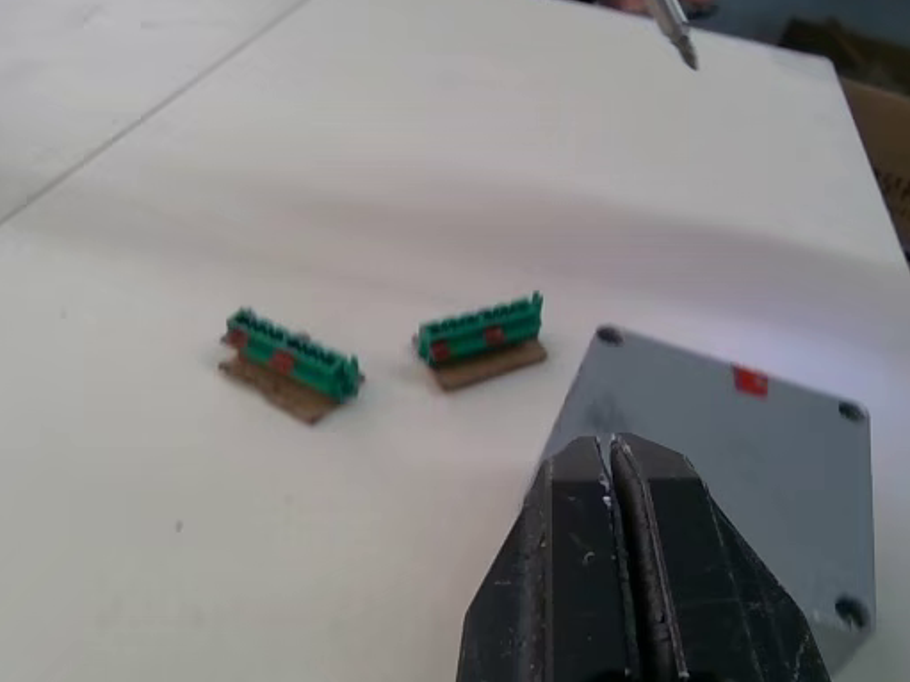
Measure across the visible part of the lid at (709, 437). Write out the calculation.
Real size ≈ 8.8 cm
Edge pixels: (589, 347), (873, 559)
Size in the image = √((873 − 589)² + (559 − 347)²) = 354 px
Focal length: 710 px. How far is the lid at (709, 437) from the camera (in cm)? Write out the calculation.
Depth = focal length × real size / size in the image = 710 × 8.8 / 354 = 17.6 cm
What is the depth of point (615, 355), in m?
0.19
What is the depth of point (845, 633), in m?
0.15
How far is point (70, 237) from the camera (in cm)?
27.4
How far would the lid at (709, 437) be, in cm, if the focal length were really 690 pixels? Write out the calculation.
Depth = focal length × real size / size in the image = 690 × 8.8 / 354 = 17.2 cm
